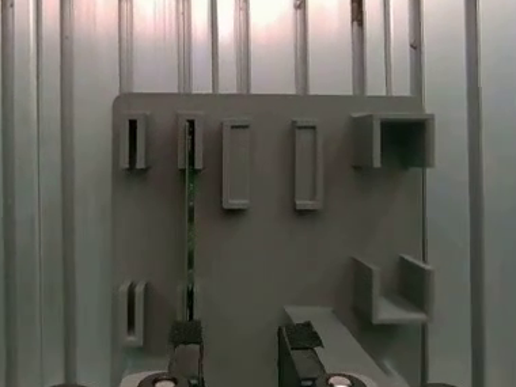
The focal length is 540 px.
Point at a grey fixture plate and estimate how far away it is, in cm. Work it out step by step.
Pixel: (285, 211)
Opposite edges: (114, 256), (420, 259)
Size in the image = √((420 − 114)² + (259 − 256)²) = 306 px
True size ≈ 20.4 cm
Distance = focal length × true size / size in the image = 540 × 20.4 / 306 = 36.0 cm
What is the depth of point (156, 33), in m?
0.366
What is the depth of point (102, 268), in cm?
36.1
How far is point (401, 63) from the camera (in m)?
0.369
